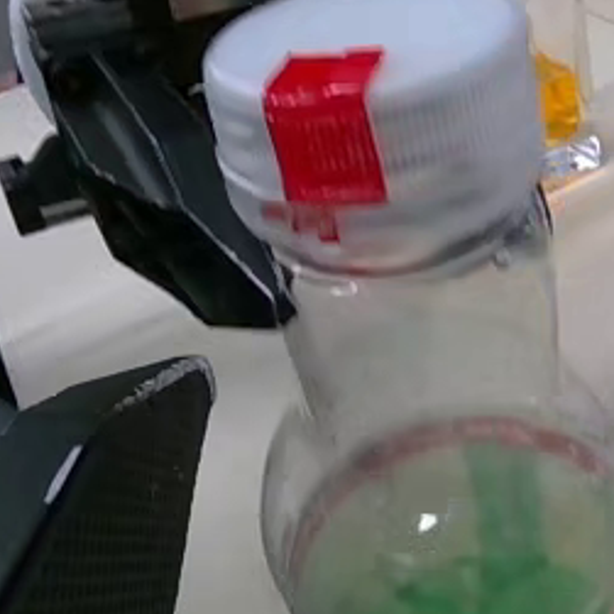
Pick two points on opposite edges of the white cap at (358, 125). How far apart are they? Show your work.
Actual size ≈ 3.4 cm
Edge pixels: (219, 146), (536, 100)
Apparent size = √((536 - 219)² + (146 - 100)²) = 320 px
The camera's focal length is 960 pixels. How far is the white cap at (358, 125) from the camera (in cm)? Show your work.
Depth = focal length · actual size / apparent size = 960 · 3.4 / 320 = 10.2 cm
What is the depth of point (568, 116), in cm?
44.1
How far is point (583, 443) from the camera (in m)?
0.15
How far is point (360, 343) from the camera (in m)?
0.12
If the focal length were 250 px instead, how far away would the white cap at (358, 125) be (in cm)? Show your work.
Depth = focal length · actual size / apparent size = 250 · 3.4 / 320 = 2.7 cm
